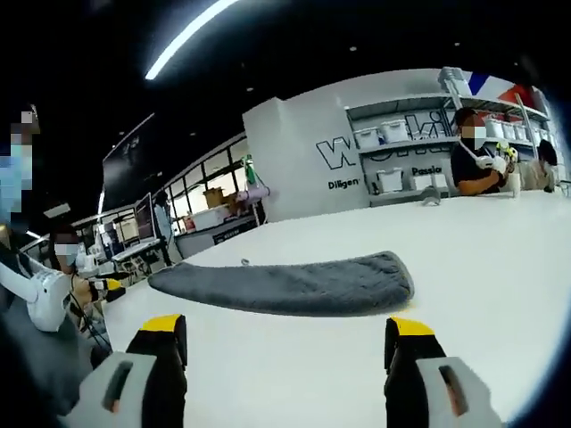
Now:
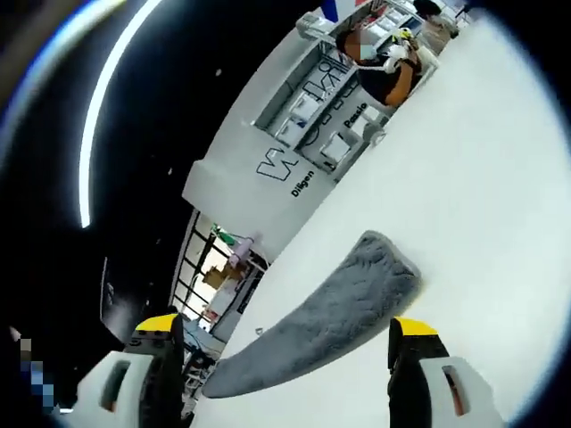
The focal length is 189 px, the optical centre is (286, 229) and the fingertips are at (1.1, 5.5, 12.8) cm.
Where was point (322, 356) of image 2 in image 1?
[311, 309]
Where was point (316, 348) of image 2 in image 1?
[308, 300]
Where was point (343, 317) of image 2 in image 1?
[342, 291]
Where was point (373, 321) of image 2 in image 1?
[366, 305]
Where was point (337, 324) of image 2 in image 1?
[335, 293]
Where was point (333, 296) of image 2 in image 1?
[336, 274]
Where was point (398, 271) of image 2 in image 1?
[403, 285]
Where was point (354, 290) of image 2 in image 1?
[359, 279]
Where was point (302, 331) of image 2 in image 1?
[297, 283]
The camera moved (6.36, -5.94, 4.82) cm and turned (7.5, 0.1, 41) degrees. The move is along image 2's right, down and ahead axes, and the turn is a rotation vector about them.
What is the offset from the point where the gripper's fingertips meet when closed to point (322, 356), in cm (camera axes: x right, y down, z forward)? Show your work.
Match in image 1: (311, 309)
Lens distortion: too large to triangulate
Depth by eye ≈ 18.4 cm
Right of the camera ≈ 4.2 cm
Down from the camera ≈ 14.9 cm
From the fingertips = (right, down, depth) − fingertips = (4.2, 14.9, 18.4) − (1.1, 5.5, 12.8) = (3.1, 9.4, 5.6) cm
Between the fingers? no
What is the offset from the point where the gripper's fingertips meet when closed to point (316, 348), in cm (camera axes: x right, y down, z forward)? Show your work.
Match in image 1: (308, 300)
Lens distortion: too large to triangulate
Depth by eye ≈ 19.9 cm
Right of the camera ≈ 3.7 cm
Down from the camera ≈ 14.7 cm
From the fingertips = (right, down, depth) − fingertips = (3.7, 14.7, 19.9) − (1.1, 5.5, 12.8) = (2.6, 9.2, 7.1) cm
Between the fingers? no
